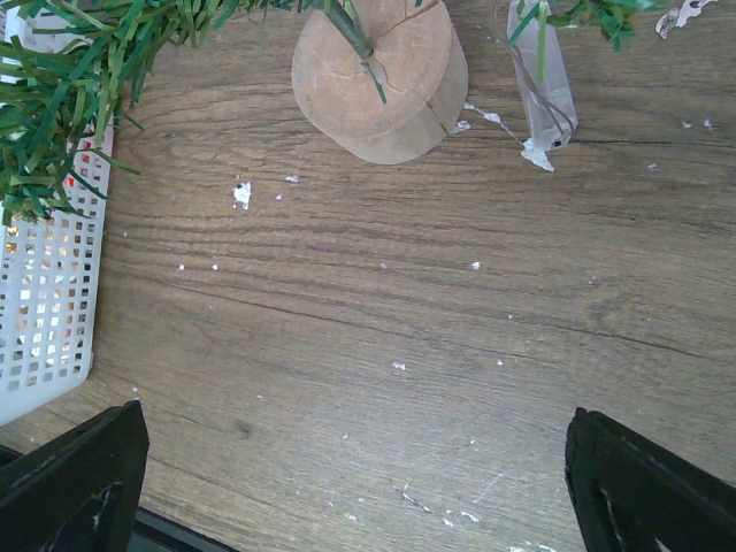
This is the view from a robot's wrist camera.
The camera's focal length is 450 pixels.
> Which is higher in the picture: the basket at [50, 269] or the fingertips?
In the picture, the basket at [50, 269] appears higher than the fingertips.
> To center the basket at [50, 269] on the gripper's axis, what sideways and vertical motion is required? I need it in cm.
It's 23.3 centimeters left and 6.0 centimeters down in the gripper's frame.
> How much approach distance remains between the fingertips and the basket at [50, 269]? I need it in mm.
218 millimeters from the fingertips.
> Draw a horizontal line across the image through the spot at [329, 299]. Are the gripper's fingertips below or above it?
The gripper's fingertips appear below the spot at [329, 299] in the image.
